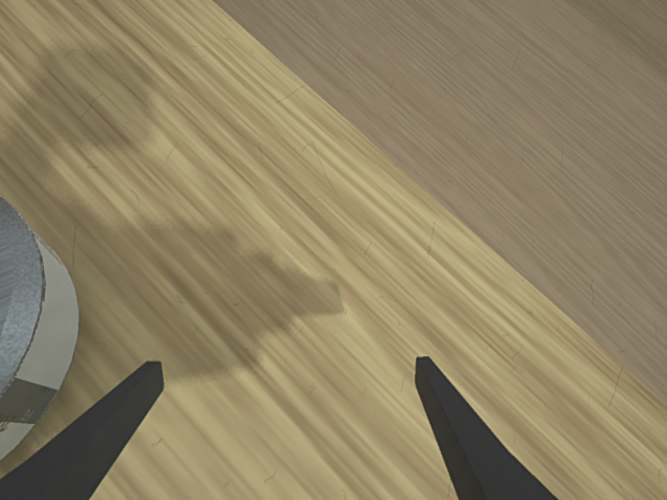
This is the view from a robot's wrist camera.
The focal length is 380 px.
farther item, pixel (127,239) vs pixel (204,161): pixel (204,161)
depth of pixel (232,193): 15.1 centimetres
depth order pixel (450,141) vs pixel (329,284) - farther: pixel (450,141)
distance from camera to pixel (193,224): 14.1 centimetres
